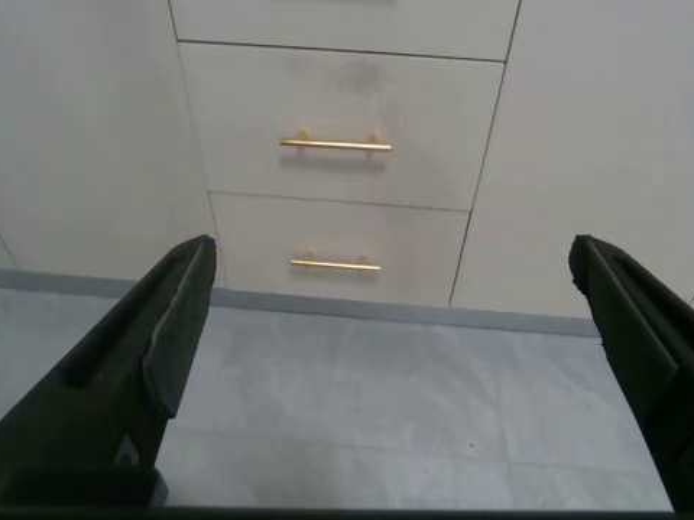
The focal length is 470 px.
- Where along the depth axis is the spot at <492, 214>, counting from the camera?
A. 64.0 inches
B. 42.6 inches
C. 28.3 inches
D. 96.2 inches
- C
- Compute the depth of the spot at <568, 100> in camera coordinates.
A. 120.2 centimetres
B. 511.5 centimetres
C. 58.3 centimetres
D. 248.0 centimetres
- C
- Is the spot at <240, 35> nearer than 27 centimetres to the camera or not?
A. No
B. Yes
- A
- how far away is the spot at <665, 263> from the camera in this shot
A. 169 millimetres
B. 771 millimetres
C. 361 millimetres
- B
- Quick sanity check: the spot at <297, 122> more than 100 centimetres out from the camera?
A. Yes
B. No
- B
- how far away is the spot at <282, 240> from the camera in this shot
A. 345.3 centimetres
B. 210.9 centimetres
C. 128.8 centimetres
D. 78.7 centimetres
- D
